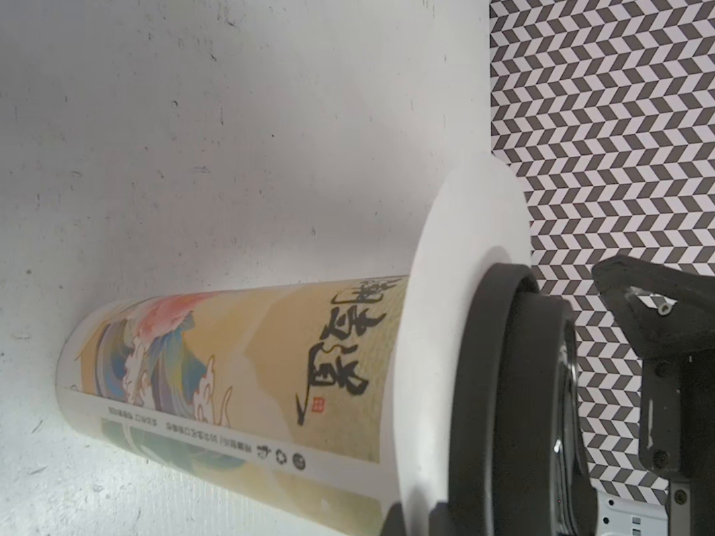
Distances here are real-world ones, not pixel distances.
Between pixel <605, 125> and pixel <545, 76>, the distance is 5.1 inches.
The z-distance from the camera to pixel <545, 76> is 29.7 inches.
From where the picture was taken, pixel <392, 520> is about 3.3 inches away.
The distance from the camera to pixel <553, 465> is 3.6 inches.
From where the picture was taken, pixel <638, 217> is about 27.6 inches away.
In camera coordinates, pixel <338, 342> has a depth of 4.5 inches.
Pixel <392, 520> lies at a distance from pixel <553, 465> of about 1.4 inches.
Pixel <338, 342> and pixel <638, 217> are 29.7 inches apart.
